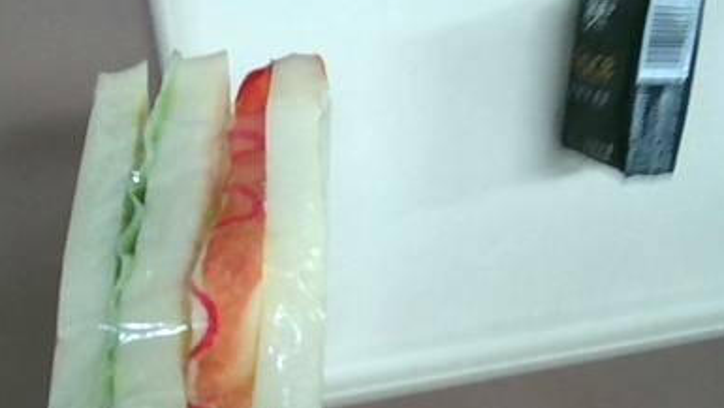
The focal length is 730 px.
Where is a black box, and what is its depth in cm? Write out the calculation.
Pixel: (634, 76)
Edge pixels: (568, 66), (691, 83)
Apparent span = sqrt((691 - 568)**2 + (83 - 66)**2) = 124 px
Real span ~ 5.1 cm
Depth = focal length * real span / apparent span = 730 * 5.1 / 124 = 30.0 cm
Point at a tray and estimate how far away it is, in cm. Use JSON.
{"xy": [433, 42], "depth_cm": 31.8}
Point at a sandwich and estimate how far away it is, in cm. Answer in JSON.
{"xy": [190, 361], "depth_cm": 10.3}
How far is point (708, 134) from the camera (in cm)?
34.8
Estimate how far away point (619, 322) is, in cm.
37.2
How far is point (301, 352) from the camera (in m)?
0.106
